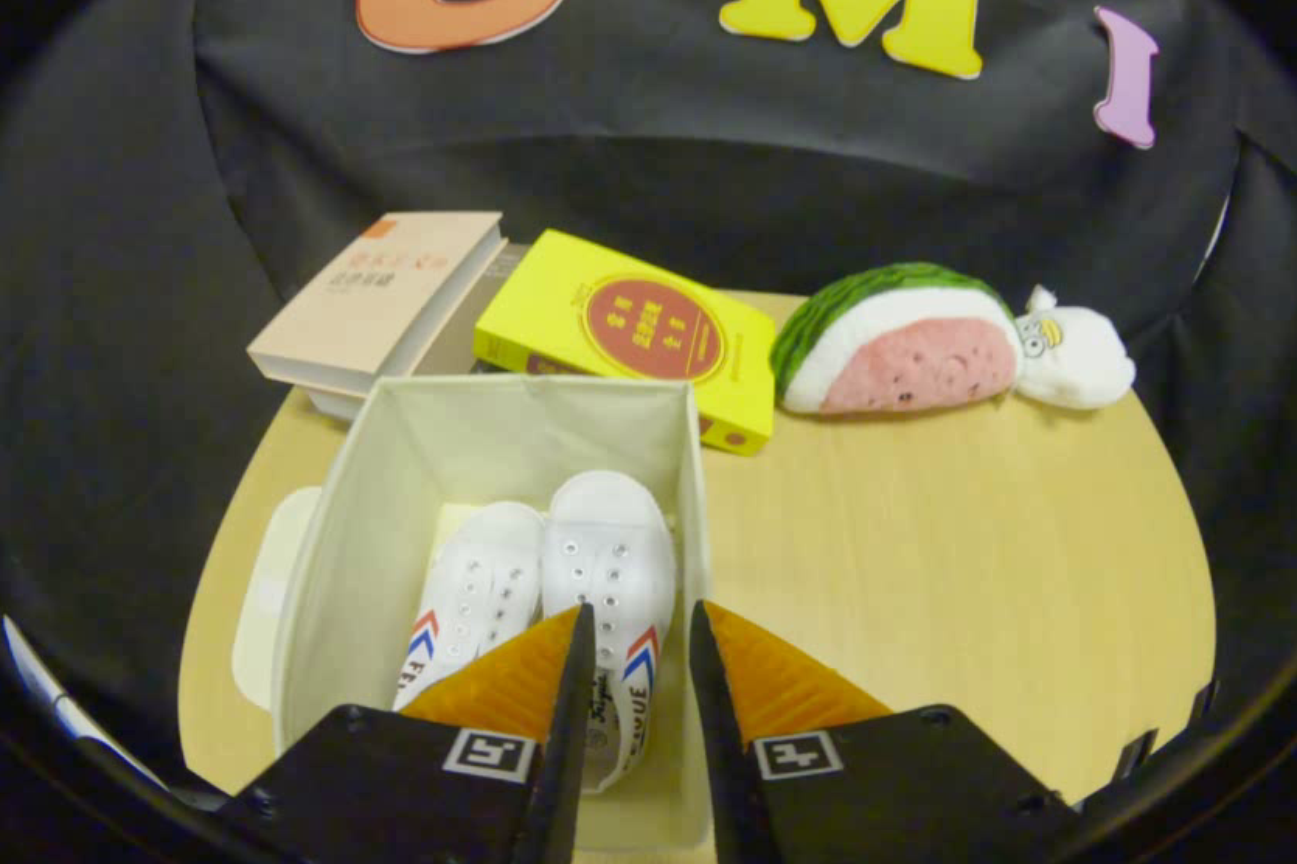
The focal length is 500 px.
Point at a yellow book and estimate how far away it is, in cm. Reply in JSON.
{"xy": [592, 314], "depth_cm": 45.3}
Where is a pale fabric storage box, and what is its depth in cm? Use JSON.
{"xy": [462, 442], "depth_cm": 31.5}
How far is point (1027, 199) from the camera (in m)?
0.535
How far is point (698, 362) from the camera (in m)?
0.462
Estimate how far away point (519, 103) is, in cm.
48.1
